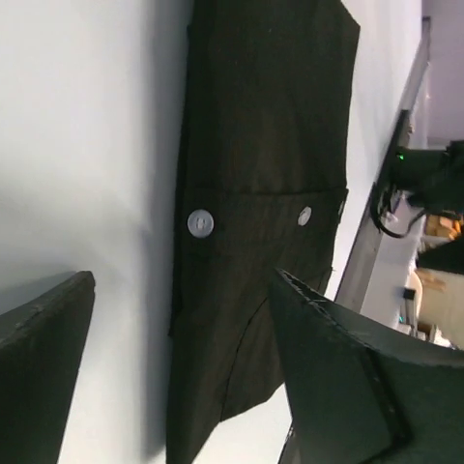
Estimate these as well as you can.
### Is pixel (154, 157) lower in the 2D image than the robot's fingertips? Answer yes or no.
No.

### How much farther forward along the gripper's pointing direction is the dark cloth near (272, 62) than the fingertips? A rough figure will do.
10 cm.

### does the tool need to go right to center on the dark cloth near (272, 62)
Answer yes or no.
Yes.

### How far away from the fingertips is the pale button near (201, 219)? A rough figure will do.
3 cm.

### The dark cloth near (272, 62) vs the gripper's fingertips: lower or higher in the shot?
Higher.

